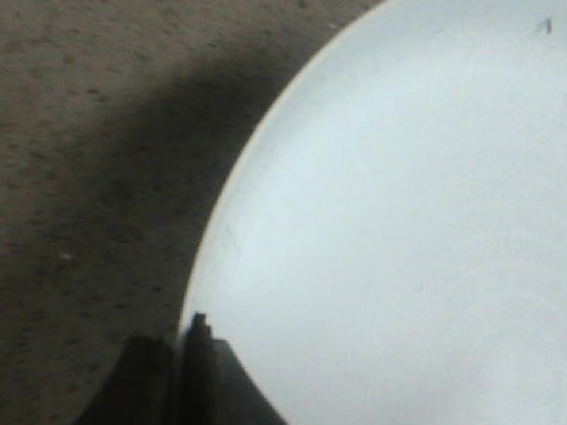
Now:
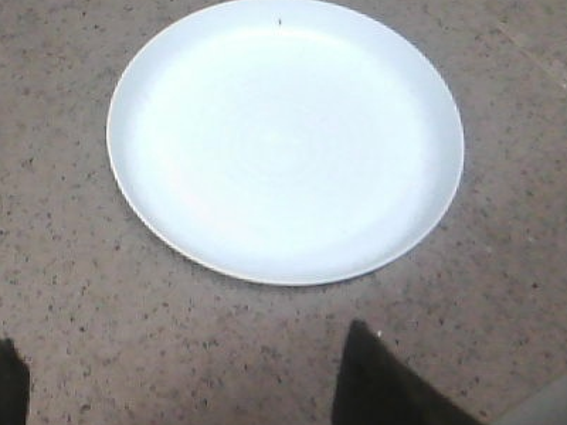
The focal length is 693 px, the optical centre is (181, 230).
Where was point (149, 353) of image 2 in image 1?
out of view
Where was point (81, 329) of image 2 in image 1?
out of view
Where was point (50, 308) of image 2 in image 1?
out of view
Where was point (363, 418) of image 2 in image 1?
on the gripper
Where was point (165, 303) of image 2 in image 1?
out of view
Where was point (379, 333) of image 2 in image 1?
out of view
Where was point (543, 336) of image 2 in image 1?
out of view
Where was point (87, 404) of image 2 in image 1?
out of view
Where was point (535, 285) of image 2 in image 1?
out of view
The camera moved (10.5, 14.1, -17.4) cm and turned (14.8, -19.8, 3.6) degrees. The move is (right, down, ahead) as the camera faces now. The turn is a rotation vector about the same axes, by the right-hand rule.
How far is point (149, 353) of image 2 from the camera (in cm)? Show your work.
In image 1: out of view, so can't triangulate
Estimated depth ≈ 31.9 cm
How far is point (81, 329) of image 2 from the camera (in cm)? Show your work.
In image 1: out of view, so can't triangulate
Estimated depth ≈ 32.5 cm
